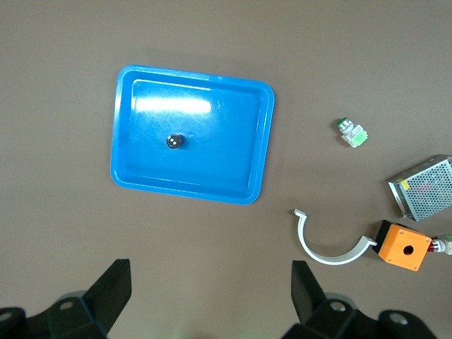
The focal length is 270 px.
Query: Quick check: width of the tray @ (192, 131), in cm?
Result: 33.3 cm
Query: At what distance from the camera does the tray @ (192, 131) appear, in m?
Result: 0.610 m
